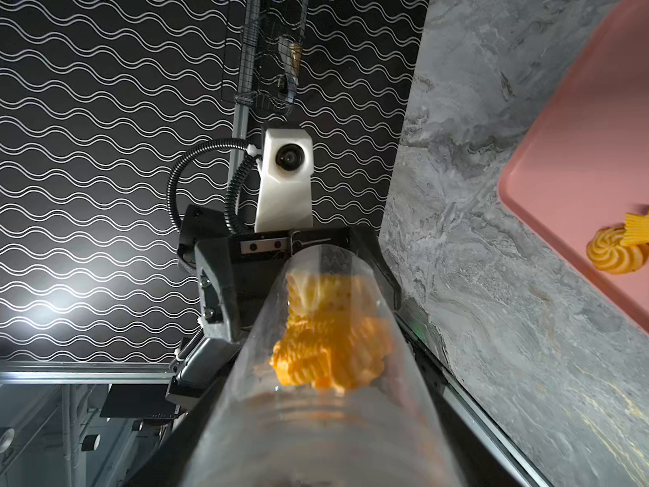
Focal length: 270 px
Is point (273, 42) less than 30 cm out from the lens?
No

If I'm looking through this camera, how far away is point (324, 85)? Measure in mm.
672 mm

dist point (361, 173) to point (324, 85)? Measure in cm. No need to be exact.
23 cm

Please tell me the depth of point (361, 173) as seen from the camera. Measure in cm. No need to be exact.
75 cm

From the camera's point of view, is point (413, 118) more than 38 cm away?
Yes

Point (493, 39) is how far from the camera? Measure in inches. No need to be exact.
17 in

